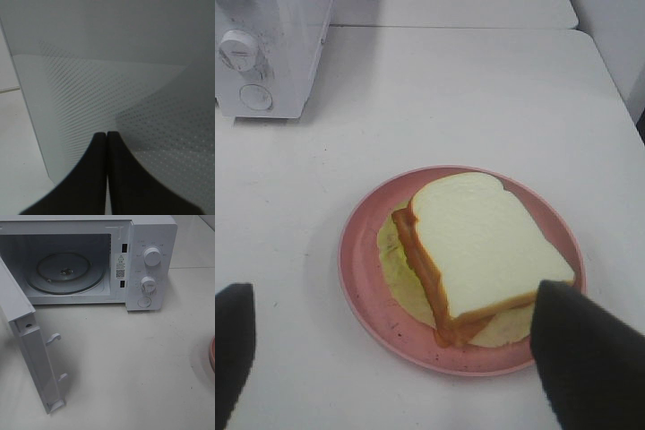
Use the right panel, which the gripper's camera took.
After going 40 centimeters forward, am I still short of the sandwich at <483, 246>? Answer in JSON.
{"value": false}
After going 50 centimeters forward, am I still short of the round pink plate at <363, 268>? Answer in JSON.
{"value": false}
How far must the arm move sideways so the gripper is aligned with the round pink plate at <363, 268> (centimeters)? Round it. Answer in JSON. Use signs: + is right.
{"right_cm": -2}
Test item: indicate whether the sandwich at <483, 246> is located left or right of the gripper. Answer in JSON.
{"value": "right"}
